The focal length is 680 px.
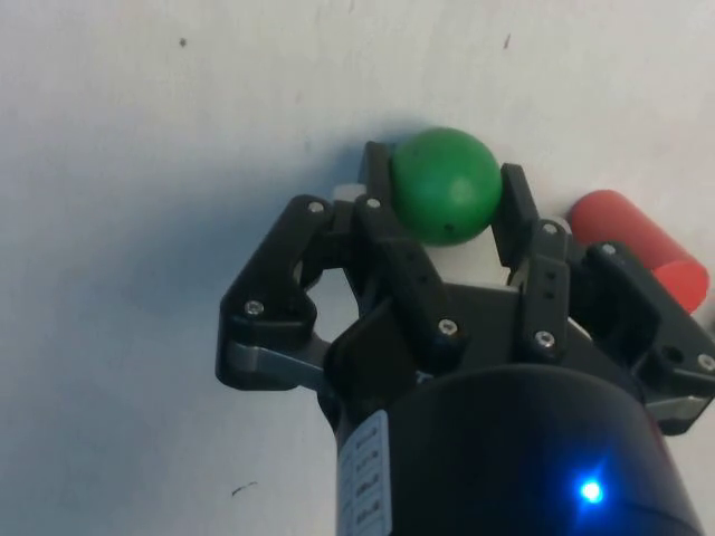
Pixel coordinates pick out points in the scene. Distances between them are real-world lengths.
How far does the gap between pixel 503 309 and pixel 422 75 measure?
127 millimetres

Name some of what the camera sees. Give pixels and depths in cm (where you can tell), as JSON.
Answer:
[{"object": "cylinder", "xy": [637, 239]}, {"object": "ball", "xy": [446, 183], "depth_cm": 21.7}]

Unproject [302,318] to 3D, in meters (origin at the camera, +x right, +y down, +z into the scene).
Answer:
(-0.013, 0.009, 0.154)

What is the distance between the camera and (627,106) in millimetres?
269

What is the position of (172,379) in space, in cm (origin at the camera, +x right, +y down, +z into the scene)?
(-8.5, 4.5, 30.9)

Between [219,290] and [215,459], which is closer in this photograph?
[219,290]

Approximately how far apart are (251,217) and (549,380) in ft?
0.576

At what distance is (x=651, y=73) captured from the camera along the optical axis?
263 millimetres

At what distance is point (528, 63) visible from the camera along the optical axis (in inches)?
10.02

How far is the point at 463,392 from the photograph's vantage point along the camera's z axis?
0.118m

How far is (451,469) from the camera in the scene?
0.106m

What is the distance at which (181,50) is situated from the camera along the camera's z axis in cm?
23.5

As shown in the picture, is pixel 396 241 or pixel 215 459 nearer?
pixel 396 241

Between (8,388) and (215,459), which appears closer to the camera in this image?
(8,388)

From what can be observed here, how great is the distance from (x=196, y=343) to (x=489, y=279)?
13.3 cm

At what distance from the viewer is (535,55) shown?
25.3 cm

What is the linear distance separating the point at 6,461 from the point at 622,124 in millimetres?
312

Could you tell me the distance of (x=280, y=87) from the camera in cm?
24.6
